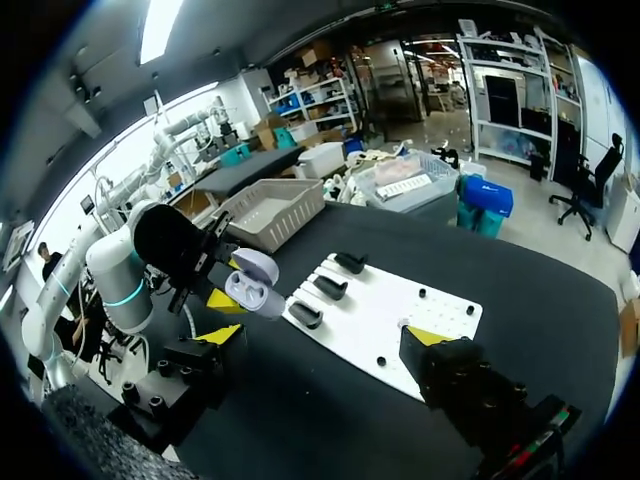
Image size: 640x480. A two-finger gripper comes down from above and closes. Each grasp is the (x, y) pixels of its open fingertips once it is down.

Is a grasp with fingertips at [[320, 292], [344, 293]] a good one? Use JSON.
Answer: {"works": false, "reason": "too_narrow"}

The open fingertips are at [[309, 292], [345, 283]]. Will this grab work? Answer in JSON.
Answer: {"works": true}

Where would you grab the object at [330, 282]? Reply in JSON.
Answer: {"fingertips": [[323, 303], [339, 281]]}

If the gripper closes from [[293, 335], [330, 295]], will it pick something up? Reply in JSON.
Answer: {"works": false, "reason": "blocked"}

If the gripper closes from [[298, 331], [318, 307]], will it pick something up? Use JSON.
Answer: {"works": true}

